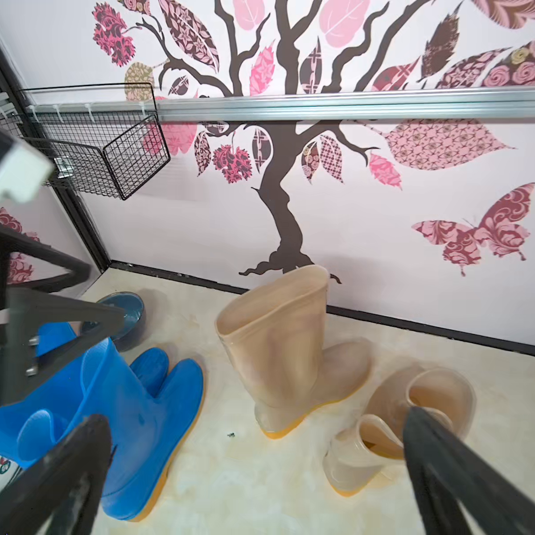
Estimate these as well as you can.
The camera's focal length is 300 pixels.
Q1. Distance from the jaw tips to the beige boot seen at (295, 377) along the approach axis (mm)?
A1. Around 263mm

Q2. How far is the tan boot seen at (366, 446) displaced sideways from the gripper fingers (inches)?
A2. Right: 3.8in

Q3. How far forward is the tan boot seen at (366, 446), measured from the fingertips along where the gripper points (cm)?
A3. Around 10.7cm

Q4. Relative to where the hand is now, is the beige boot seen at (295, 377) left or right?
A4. Right

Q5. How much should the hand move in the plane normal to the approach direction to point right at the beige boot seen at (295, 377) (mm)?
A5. Right: 56mm, down: 261mm

